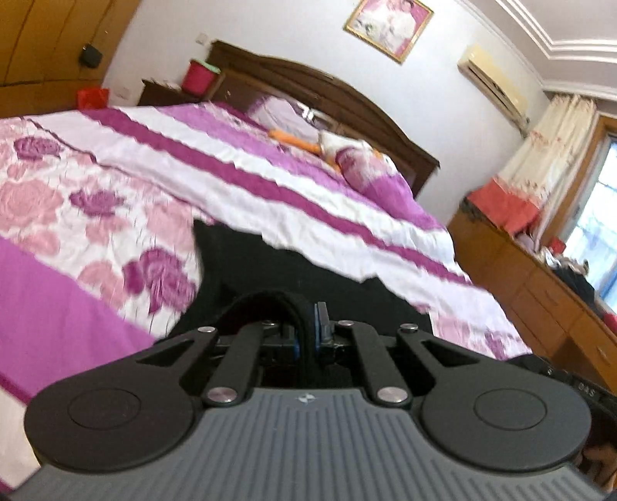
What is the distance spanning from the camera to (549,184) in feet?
5.54

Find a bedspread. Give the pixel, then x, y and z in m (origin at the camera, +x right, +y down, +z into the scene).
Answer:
[96, 185], at (-0.329, -0.088, 0.355)

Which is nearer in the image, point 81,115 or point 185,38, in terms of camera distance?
point 81,115

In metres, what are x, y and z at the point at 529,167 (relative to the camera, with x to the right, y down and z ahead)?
(1.952, -0.663, 1.936)

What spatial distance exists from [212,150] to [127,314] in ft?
2.36

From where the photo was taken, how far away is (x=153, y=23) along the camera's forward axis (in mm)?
1637

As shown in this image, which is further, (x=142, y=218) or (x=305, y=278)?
(x=305, y=278)

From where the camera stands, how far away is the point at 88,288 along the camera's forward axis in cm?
22.0

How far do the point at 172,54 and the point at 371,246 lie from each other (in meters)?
2.27

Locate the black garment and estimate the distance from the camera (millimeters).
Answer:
[269, 266], 426 millimeters

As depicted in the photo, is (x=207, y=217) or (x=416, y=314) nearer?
(x=207, y=217)

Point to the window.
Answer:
(594,246)

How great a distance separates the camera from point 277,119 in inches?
73.66

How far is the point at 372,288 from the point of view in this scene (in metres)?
0.53

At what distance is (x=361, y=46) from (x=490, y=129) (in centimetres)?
140.6

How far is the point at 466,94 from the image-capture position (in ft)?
6.69

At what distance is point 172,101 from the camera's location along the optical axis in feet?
5.41

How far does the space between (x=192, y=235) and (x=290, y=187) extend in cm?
49.3

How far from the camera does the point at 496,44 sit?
5.833 feet

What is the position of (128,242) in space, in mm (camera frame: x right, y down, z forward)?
(-215, 1, 297)
